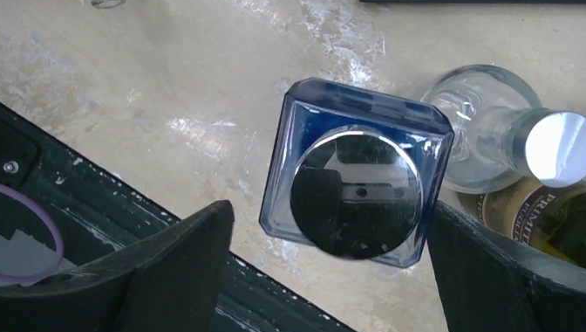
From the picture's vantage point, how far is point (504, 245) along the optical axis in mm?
90

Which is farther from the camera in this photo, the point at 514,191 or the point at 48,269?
the point at 48,269

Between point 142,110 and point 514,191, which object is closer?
point 514,191

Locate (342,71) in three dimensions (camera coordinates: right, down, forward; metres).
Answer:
(0.052, -0.098, 0.390)

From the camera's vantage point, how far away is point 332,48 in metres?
0.387

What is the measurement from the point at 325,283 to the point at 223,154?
0.184 m

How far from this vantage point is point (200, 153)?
0.423 metres

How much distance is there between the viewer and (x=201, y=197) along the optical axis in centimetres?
43.1

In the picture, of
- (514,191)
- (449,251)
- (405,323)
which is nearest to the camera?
(449,251)

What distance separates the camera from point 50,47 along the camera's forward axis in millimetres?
427

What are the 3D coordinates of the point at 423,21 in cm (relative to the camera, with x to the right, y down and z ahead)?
(13.2, -14.7, 37.0)

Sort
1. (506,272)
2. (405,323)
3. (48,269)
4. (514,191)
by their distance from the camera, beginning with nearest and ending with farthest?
1. (506,272)
2. (514,191)
3. (405,323)
4. (48,269)

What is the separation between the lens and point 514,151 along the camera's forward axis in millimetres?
161

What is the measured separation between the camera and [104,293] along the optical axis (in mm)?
77

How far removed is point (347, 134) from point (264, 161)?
0.310 metres

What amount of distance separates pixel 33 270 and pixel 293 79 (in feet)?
1.214

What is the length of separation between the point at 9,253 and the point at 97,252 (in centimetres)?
10.5

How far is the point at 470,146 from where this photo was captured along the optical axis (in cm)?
23.3

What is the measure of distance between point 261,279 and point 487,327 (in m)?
0.364

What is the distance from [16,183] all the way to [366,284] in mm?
405

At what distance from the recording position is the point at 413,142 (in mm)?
114

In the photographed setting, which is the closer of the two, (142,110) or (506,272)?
(506,272)

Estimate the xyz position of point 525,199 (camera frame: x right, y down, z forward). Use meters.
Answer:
(0.160, 0.023, 0.246)
